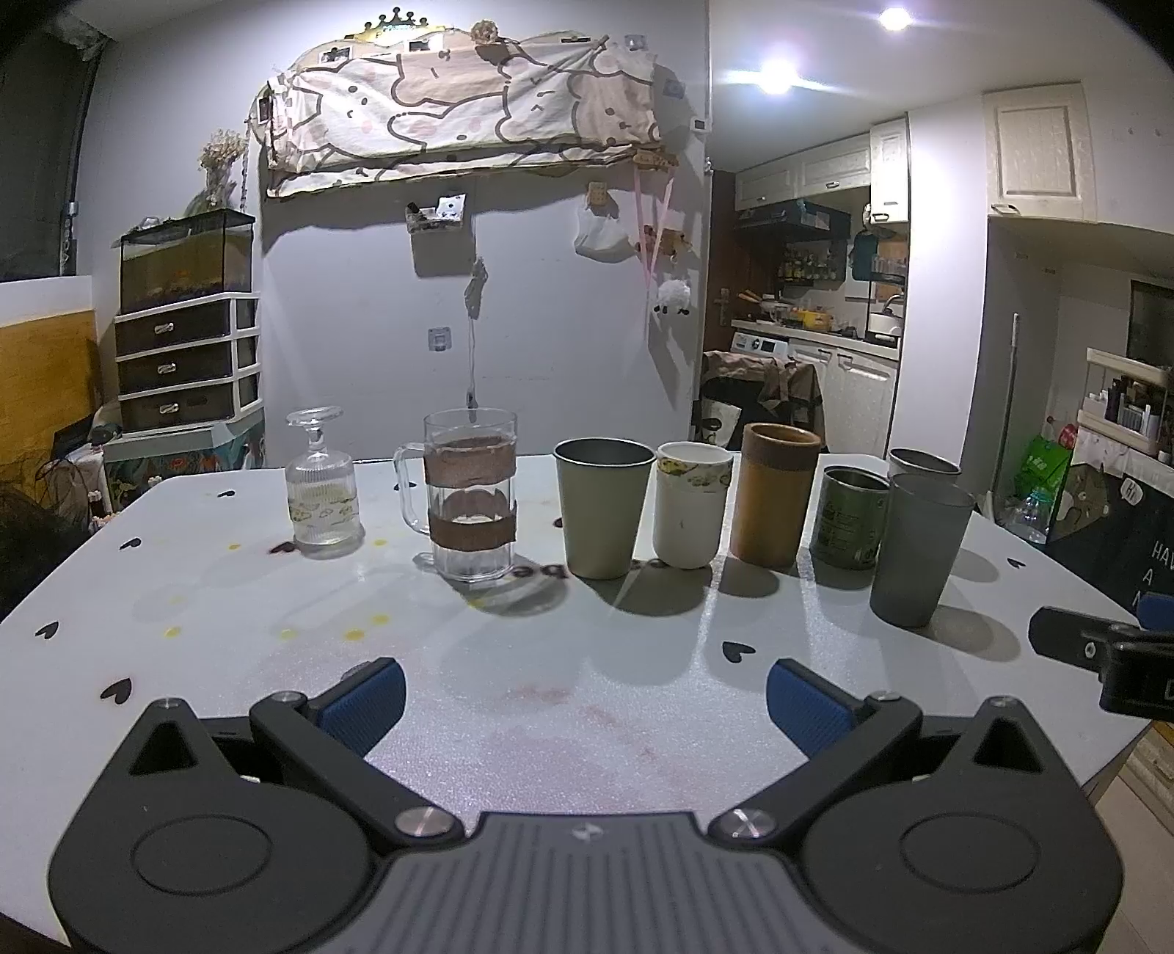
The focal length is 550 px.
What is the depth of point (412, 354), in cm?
122.8
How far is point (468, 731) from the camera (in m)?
0.287
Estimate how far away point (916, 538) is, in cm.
36.1
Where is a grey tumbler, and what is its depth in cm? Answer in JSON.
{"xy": [931, 511], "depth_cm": 34.8}
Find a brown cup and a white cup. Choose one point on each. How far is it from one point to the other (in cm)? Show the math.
Brown cup: at (780, 455), depth: about 44.0 cm
White cup: at (695, 475), depth: about 42.8 cm
Gap in the image plane: about 8.0 cm
Depth gap = 44.0 - 42.8 = 1.2 cm
Total distance = sqrt(gap in the image plane^2 + depth gap^2) = sqrt(8.0^2 + 1.2^2) = 8.1 cm
